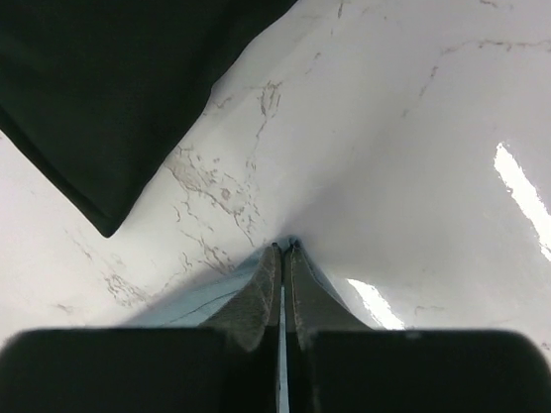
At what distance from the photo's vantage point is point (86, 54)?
13.6 cm

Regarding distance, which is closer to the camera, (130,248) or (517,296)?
(517,296)

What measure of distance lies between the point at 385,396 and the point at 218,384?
0.01 meters

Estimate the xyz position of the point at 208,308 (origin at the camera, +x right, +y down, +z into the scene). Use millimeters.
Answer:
(-31, 48, 183)

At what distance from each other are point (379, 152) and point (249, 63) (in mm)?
55

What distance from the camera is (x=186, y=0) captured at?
0.12 metres

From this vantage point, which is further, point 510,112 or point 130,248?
point 130,248

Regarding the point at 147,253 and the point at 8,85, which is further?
the point at 147,253

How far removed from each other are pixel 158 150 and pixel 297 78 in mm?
60

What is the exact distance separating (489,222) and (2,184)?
0.788ft

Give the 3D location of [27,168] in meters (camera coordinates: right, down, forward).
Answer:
(-0.129, -0.020, 0.205)

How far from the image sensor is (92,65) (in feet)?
0.45

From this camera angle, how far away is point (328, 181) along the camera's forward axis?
5.49 inches

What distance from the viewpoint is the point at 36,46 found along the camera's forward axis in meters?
0.14

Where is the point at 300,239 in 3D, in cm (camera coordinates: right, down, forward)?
(1.0, 1.3, 15.1)

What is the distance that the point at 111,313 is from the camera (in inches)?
8.39

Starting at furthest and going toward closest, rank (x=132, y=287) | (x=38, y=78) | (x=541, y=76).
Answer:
(x=132, y=287)
(x=38, y=78)
(x=541, y=76)

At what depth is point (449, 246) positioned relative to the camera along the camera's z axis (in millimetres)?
129

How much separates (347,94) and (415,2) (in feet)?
0.11

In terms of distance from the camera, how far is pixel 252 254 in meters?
0.16

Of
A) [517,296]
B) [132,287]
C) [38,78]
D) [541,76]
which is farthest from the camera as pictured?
[132,287]

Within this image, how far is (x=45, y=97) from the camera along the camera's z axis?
0.494ft

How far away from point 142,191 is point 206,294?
2.18 inches
